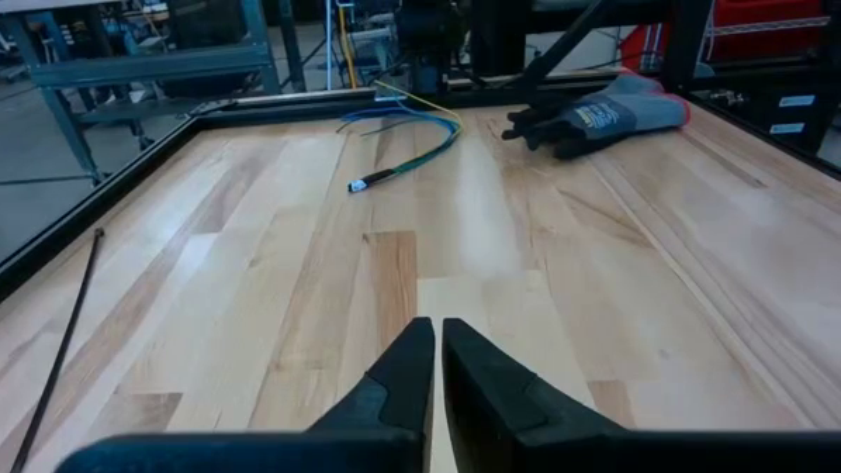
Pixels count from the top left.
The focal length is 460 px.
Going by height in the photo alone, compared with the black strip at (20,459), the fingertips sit higher.
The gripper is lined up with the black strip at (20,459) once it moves 218 mm to the left and 135 mm down.
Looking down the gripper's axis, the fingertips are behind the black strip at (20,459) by 99 mm.
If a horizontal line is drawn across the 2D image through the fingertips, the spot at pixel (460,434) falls below it.
